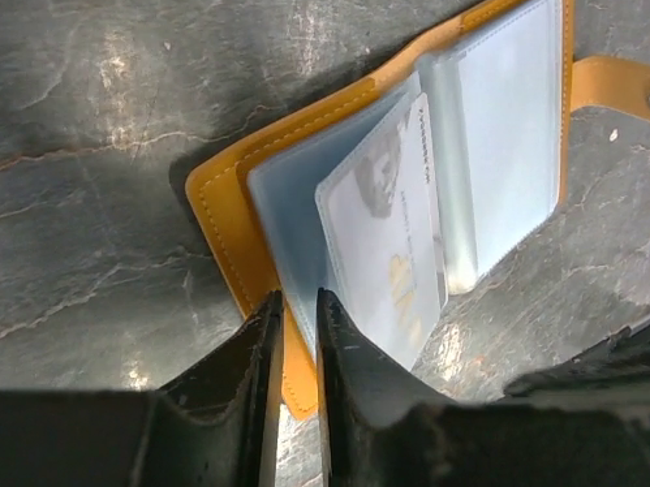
[request] gripper right or left of the pale credit card at (x=377, y=199)?
[reply] left
[request] Versus the pale credit card at (x=377, y=199), is the card holder at (x=597, y=81) further right or further left in the image?
[reply] right
[request] On the screen, to get to the pale credit card at (x=377, y=199), which vertical direction does the card holder at (x=597, y=81) need to take?
[reply] down
